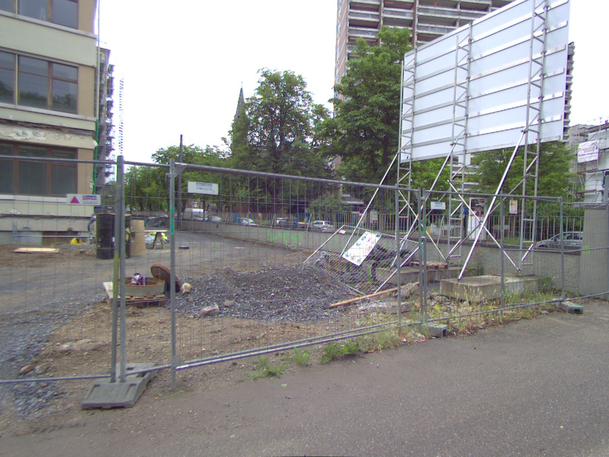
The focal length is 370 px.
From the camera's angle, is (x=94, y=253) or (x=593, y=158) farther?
(x=593, y=158)

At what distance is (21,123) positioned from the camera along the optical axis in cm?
1894

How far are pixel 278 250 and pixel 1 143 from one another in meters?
14.8

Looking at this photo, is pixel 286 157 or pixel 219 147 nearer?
pixel 286 157

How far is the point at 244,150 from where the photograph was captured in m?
28.8

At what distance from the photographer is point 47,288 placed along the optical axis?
7.57 metres

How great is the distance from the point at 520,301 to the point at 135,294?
21.0ft

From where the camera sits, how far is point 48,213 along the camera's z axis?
19570 mm

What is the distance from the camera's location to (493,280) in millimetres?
7512

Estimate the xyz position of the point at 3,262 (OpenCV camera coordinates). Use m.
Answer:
(-8.51, 0.92, 10.85)

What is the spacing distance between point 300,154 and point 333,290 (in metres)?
20.1

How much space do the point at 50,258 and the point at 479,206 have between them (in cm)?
3070

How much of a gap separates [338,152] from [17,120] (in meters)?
16.1

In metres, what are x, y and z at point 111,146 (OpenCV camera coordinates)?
(-33.61, -13.69, 66.45)

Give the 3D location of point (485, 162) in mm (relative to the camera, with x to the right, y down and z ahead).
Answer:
(15049, -5289, 30737)

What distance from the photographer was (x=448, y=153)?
33.3 ft

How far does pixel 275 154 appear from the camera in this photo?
101 ft

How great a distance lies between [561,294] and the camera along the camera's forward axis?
25.9 ft

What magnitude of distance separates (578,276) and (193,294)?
8.07m

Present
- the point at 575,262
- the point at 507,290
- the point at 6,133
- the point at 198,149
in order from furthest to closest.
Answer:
1. the point at 198,149
2. the point at 6,133
3. the point at 575,262
4. the point at 507,290

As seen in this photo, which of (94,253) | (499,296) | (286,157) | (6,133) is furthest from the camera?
(286,157)

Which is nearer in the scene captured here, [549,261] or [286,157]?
[549,261]

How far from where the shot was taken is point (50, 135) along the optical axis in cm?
1948
